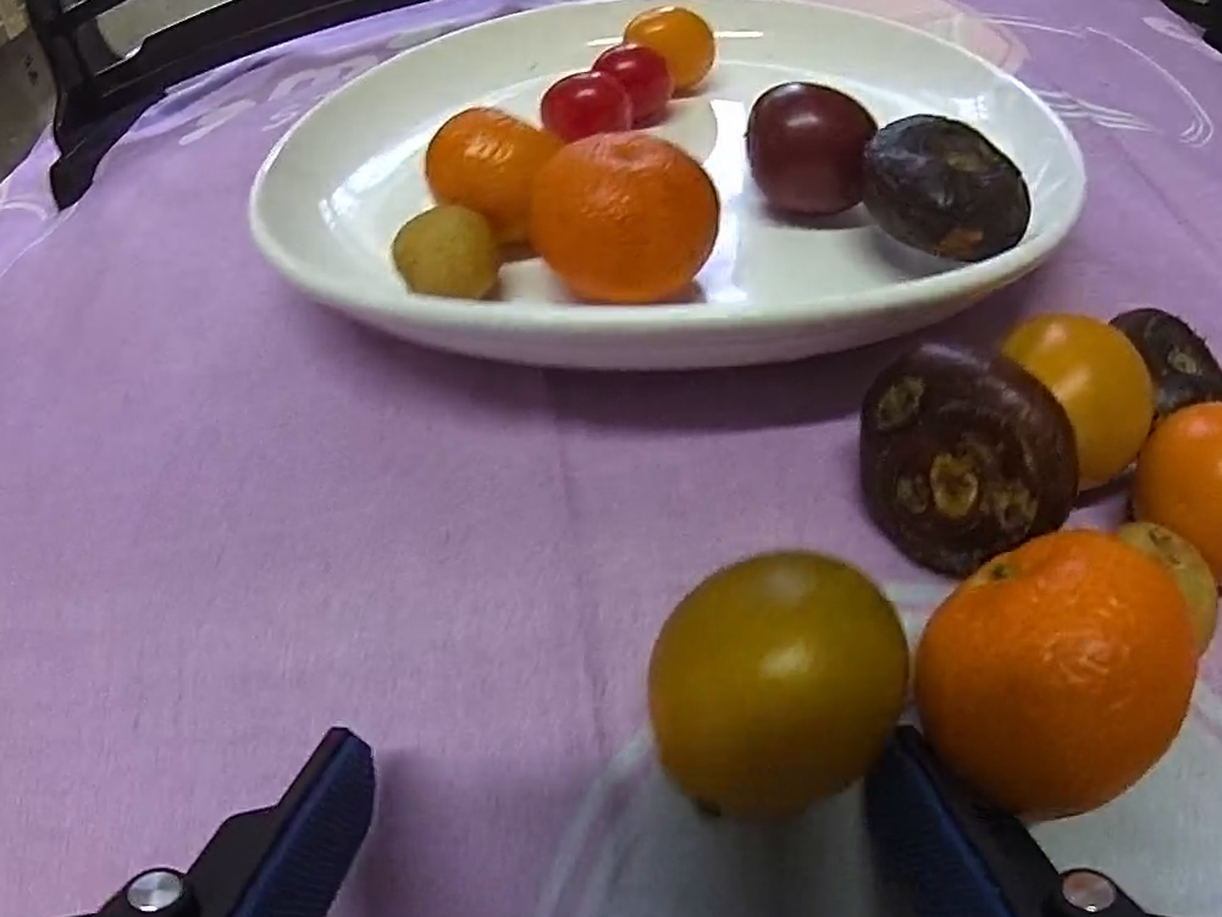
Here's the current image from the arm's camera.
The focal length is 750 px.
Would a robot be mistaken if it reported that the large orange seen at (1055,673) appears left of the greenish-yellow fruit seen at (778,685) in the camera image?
yes

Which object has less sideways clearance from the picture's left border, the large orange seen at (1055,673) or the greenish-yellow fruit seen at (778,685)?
the greenish-yellow fruit

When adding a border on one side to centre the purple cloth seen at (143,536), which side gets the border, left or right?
left

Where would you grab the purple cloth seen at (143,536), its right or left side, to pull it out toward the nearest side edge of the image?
left

